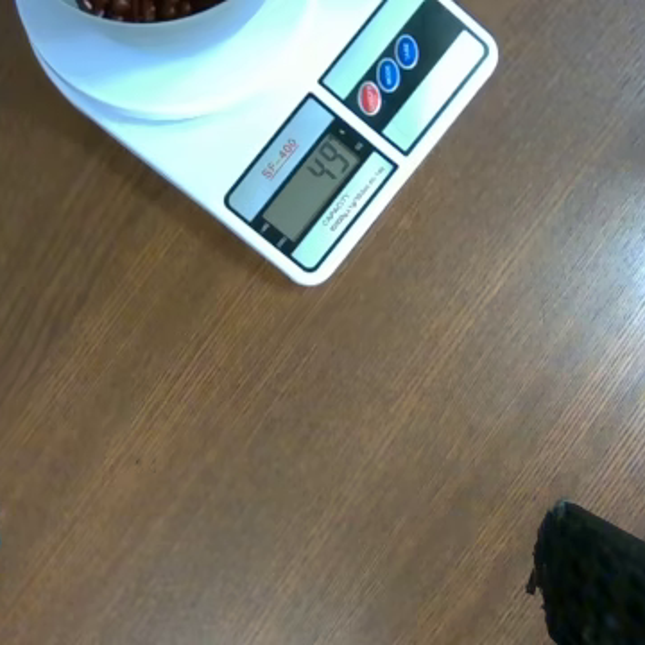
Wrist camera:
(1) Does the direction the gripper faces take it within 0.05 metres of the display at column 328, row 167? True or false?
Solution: true
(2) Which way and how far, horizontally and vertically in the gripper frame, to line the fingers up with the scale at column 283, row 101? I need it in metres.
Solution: right: 0.005 metres, up: 0.046 metres
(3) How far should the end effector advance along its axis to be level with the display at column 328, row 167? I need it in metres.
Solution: roughly 0.213 metres
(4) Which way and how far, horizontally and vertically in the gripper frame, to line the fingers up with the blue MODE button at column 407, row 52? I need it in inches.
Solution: right: 2.5 inches, up: 2.6 inches
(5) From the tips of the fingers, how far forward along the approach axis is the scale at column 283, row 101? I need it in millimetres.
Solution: roughly 225 millimetres
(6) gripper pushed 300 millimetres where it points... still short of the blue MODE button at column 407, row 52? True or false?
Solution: false
